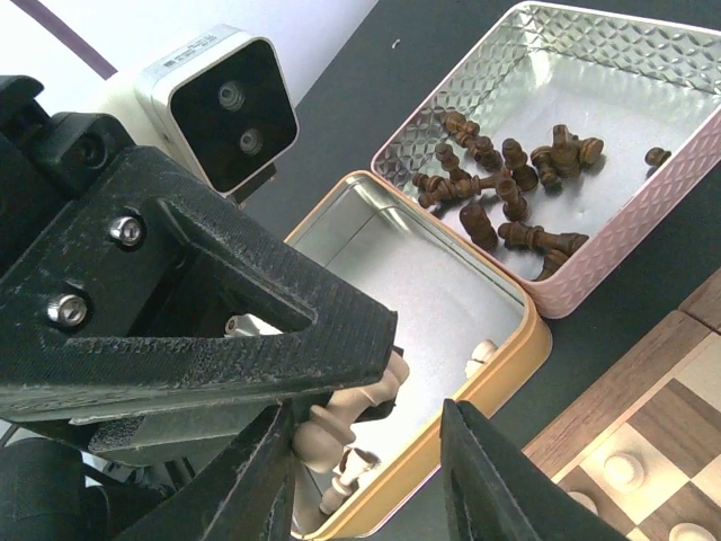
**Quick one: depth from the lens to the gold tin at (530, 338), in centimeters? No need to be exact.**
~22 cm

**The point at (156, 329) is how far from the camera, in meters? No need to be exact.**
~0.12 m

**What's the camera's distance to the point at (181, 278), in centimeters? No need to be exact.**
~13 cm

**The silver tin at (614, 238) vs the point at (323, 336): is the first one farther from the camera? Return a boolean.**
true

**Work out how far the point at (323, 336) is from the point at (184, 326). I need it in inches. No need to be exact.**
~2 in

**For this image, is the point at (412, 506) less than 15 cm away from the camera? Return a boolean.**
false

